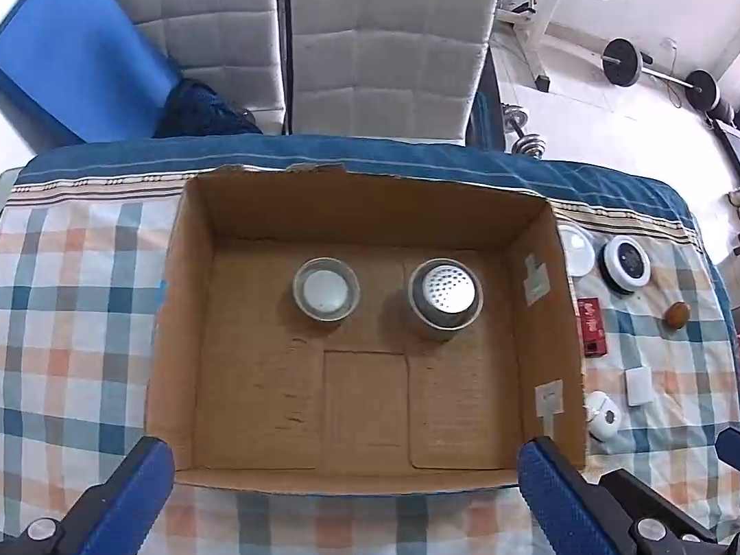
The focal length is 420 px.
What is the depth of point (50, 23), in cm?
42.6
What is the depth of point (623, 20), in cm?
151.9
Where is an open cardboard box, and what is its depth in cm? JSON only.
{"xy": [197, 276], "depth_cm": 36.8}
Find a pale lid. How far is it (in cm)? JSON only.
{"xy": [325, 289], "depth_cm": 38.6}
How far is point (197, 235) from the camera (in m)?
0.357
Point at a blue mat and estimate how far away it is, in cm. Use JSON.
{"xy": [73, 49], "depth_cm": 49.5}
